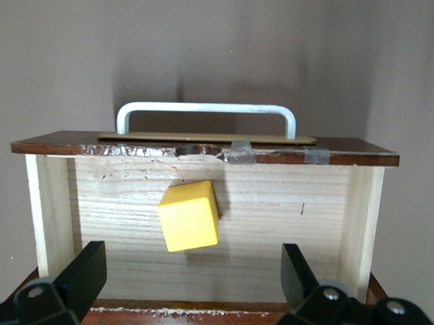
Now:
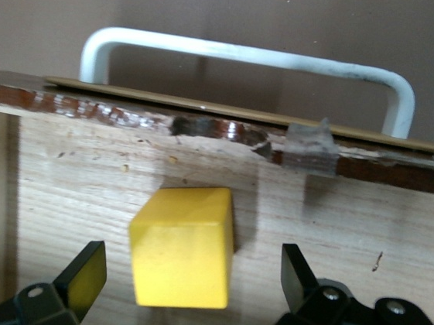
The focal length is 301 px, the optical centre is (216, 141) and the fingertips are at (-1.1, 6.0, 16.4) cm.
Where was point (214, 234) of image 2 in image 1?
[204, 204]
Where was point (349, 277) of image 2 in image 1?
[288, 221]
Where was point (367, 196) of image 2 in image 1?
[289, 171]
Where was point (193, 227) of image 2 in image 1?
[191, 204]
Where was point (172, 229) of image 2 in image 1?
[180, 208]
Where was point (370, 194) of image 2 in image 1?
[290, 170]
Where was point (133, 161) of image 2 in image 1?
[149, 173]
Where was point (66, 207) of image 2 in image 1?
[110, 209]
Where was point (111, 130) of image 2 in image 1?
[134, 157]
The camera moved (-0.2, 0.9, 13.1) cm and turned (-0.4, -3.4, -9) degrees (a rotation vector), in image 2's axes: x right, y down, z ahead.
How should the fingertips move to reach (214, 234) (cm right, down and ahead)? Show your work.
Match in image 1: (204, 204)
Lens distortion: small
Corrected for the turn = (204, 204) rotated by (0.4, 3.4, 9) degrees = (212, 200)
Parallax in y = 200 - 234 = -34 px
Pixels from centre = 200 - 141 = 59 px
Depth = (focal length * move down - pixels from centre * move ahead) / parallax = (301 * 0.9 - 59 * 13.1) / (-34) = (270.9 - 772.9) / (-34) = -502 / (-34) = 14.8 cm
Right of the camera = (x - centre x) * depth / focal length = (214 - 216) * 14.8 / 301 = -0.1 cm
Down from the camera = (y - centre y) * depth / focal length = (234 - 141) * 14.8 / 301 = 4.6 cm
From the fingertips = (right, down, depth) - fingertips = (-0.1, 4.6, 14.8) - (-1.1, 6.0, 16.4) = (1.0, -1.4, -1.6) cm
Between the fingers? maybe
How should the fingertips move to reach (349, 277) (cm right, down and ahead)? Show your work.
Match in image 1: (288, 221)
Lens distortion: small
Corrected for the turn = (288, 221) rotated by (0.4, 3.4, 9) degrees = (293, 232)
Parallax in x = 293 - 349 = -56 px
Pixels from centre = 293 - 216 = 77 px
Depth = (focal length * move right - pixels from centre * move ahead) / parallax = (301 * (-0.2) - 77 * 13.1) / (-56) = (-60.2 - 1008.7) / (-56) = -1068.9 / (-56) = 19.1 cm
Right of the camera: about 8.6 cm
Down from the camera: about 8.8 cm
From the fingertips = (right, down, depth) - fingertips = (8.6, 8.8, 19.1) - (-1.1, 6.0, 16.4) = (9.7, 2.8, 2.7) cm
Between the fingers? no
